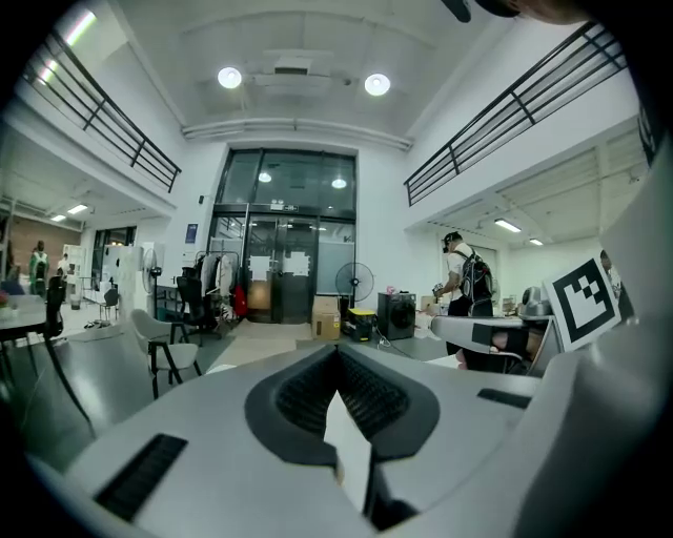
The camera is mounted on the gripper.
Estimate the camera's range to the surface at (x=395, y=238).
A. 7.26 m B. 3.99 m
B
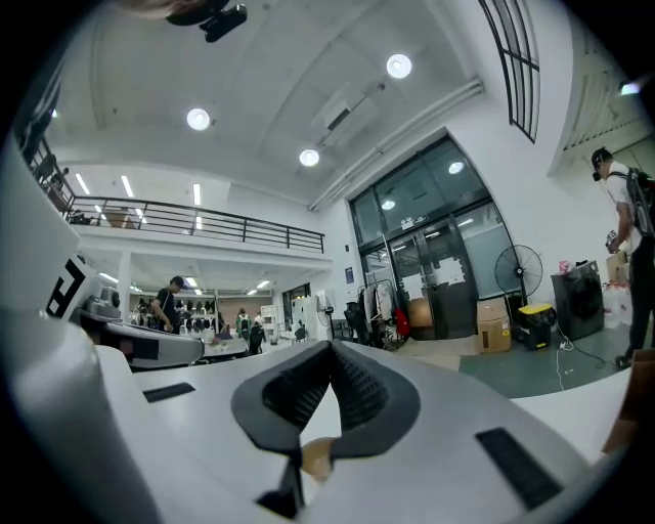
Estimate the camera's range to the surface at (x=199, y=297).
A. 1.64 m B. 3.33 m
B
